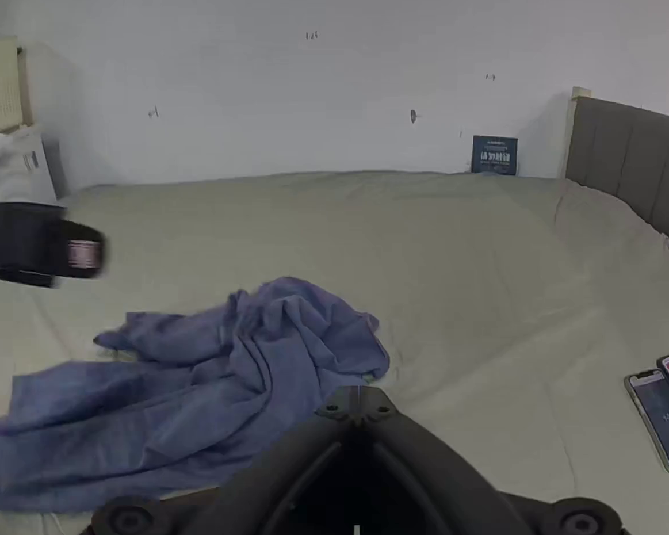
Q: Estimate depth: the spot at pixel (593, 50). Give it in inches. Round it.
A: I'd estimate 30 in.
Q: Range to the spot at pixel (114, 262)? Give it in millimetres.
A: I'd estimate 597 mm.
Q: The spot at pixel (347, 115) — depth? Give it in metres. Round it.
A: Somewhere near 1.04 m.
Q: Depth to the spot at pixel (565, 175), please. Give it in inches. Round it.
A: Approximately 38 in.
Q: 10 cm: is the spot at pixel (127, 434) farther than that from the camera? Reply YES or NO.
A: YES
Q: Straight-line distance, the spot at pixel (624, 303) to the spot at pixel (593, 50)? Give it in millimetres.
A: ~1079 mm
